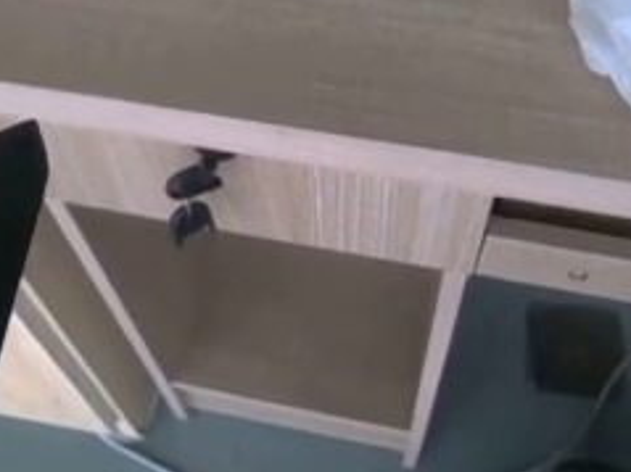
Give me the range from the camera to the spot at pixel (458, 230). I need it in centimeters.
48.7 cm
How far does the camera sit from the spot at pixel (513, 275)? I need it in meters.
0.521 m
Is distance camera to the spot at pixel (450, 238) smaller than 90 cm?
yes
